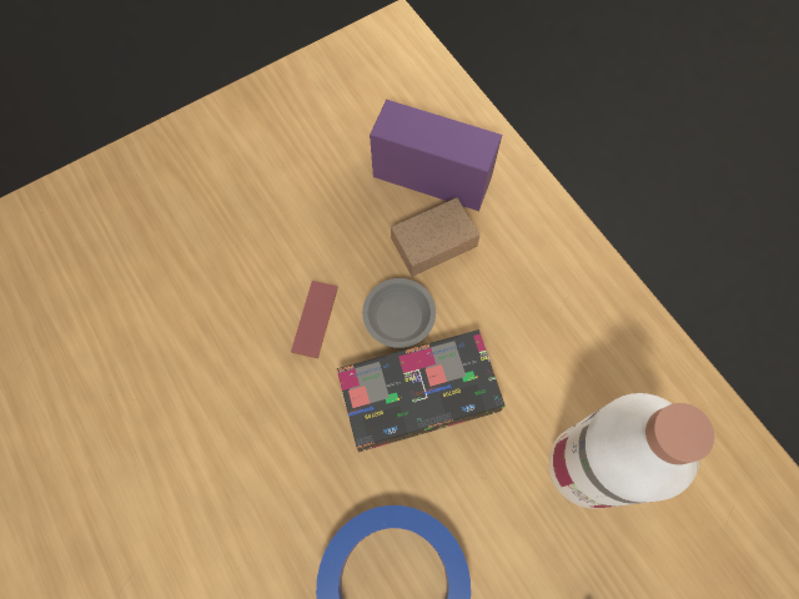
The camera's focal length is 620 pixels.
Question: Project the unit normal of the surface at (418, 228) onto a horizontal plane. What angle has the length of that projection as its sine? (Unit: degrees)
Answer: 0°

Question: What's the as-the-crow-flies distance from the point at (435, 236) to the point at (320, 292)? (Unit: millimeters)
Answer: 108 mm

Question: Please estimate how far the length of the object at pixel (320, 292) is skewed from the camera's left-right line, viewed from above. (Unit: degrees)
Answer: 77°

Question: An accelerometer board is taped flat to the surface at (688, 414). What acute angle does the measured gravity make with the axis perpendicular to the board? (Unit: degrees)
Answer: 0°

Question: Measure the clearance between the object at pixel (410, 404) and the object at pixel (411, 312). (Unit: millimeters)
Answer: 5 mm

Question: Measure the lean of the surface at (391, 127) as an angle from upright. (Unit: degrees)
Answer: 90°

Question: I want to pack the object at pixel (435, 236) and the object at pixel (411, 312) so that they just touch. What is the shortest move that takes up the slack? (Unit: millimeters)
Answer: 8 mm

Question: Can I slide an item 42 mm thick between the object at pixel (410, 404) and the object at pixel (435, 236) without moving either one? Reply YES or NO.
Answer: YES

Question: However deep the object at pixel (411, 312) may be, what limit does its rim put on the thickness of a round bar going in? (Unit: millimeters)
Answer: 51 mm

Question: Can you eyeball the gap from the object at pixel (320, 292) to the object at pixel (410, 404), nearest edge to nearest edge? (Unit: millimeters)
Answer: 23 mm

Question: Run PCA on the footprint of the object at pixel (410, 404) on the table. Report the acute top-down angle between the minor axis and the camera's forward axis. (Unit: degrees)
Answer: 16°

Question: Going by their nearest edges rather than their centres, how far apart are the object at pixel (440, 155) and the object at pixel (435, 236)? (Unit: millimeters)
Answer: 6 mm

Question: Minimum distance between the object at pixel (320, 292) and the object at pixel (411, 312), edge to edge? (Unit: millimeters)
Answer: 28 mm

